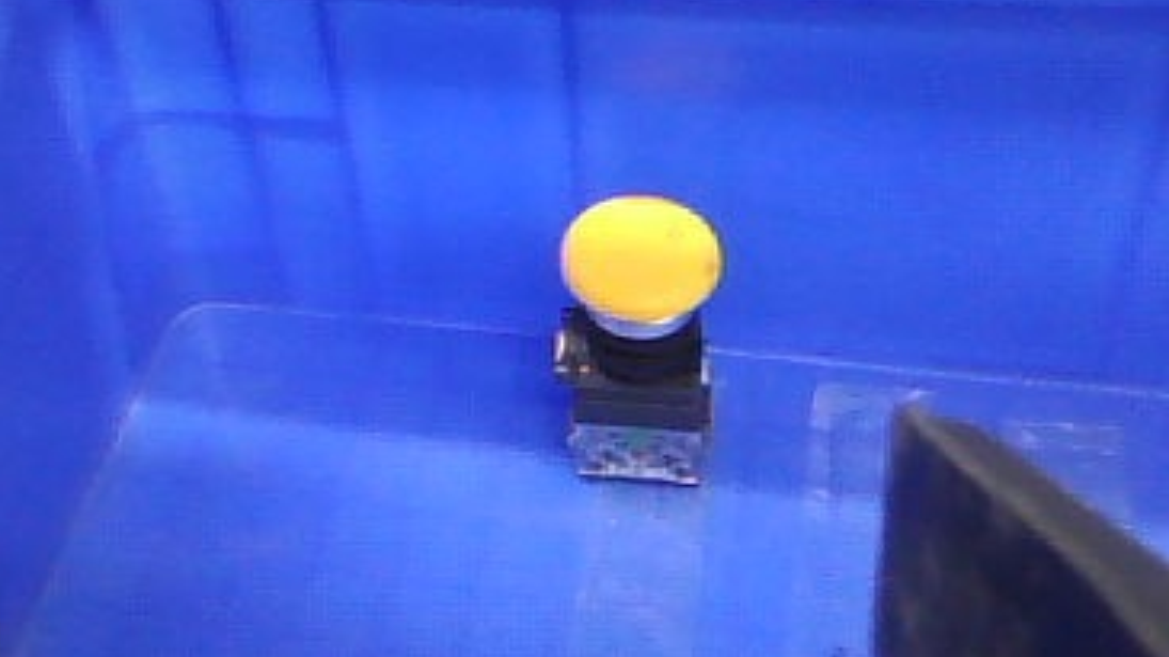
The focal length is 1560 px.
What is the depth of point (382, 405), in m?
0.432
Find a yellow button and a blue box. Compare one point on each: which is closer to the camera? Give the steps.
Yellow button: pixel (638, 254), depth: about 36.4 cm
Blue box: pixel (168, 206), depth: about 43.8 cm
Depths: 36.4 < 43.8
Closer to the camera: yellow button
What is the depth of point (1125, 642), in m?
0.083
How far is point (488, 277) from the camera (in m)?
0.431
